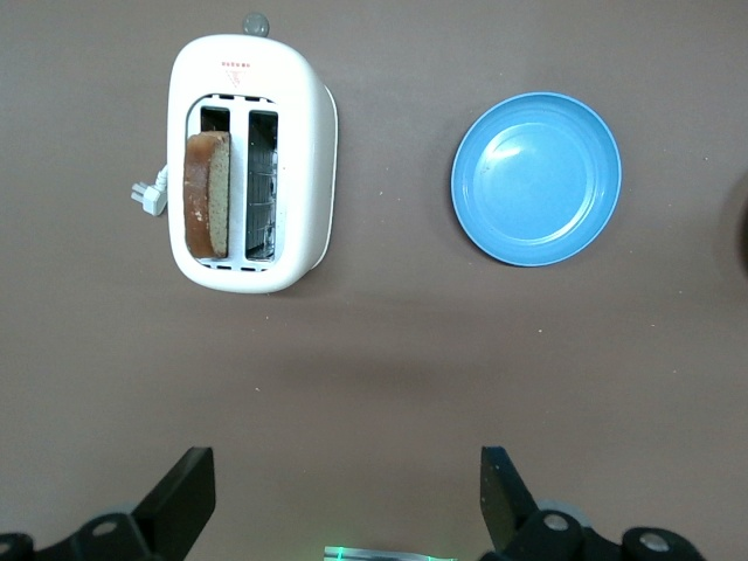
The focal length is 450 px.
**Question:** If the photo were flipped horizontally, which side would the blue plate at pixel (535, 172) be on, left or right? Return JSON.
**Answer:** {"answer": "left"}

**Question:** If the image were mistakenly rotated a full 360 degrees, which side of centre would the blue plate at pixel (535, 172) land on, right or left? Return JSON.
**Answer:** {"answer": "right"}

